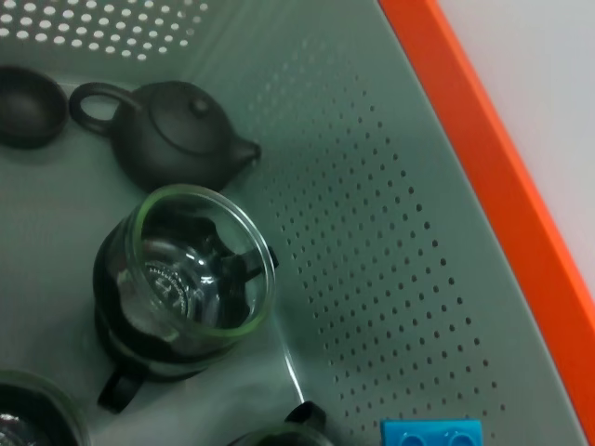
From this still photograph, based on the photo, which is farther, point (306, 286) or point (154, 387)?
point (306, 286)

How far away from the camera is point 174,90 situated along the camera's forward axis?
0.359 m

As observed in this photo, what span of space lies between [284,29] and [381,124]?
94 millimetres

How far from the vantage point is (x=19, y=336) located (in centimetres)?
28.3

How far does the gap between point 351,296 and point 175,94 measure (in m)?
0.168

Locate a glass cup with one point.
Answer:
[185,279]

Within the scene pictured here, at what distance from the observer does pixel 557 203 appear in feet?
0.939

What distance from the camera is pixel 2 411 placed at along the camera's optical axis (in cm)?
24.3

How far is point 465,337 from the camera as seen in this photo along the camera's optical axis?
0.902ft

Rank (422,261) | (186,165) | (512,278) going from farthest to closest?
(186,165) → (422,261) → (512,278)

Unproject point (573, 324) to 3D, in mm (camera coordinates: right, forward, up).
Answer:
(112, 237, -41)

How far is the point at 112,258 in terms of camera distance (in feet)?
0.810

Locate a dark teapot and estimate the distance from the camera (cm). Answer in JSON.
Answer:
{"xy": [171, 140], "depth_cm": 33.6}

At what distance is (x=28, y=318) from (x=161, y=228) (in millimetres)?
83

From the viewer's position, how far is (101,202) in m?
0.343

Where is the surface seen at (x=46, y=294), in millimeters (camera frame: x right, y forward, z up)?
(-135, 299, -36)

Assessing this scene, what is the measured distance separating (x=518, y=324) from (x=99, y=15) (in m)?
0.277

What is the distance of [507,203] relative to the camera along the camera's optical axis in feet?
0.834
